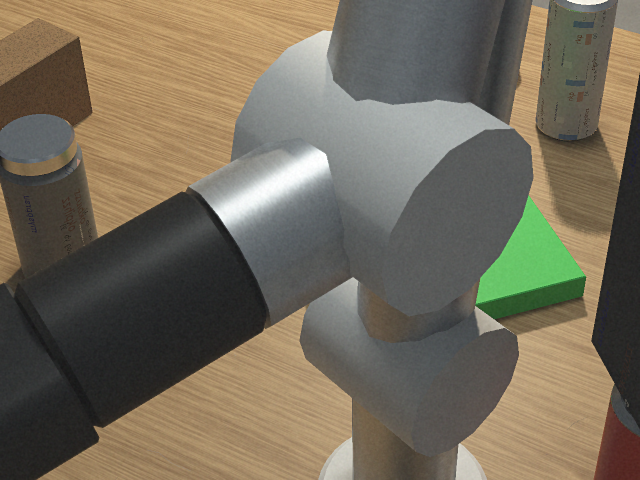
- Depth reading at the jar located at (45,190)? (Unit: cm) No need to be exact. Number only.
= 87
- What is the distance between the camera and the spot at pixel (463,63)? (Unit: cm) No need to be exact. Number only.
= 46
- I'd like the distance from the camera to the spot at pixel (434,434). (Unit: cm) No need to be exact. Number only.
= 65
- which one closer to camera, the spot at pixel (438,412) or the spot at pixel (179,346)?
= spot at pixel (179,346)
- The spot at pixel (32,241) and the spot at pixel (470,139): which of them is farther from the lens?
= spot at pixel (32,241)
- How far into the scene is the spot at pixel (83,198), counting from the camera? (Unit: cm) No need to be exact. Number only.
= 90
